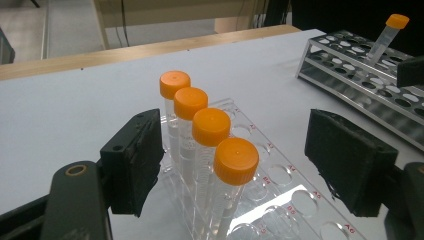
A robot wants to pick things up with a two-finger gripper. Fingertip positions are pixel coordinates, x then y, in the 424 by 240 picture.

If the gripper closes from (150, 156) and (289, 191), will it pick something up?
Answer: Yes

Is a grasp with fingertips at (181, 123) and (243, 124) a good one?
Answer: No

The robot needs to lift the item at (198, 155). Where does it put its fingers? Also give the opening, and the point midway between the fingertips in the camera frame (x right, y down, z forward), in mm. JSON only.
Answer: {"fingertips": [[162, 185], [259, 149]], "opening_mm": 65, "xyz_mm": [2, 27, 131]}

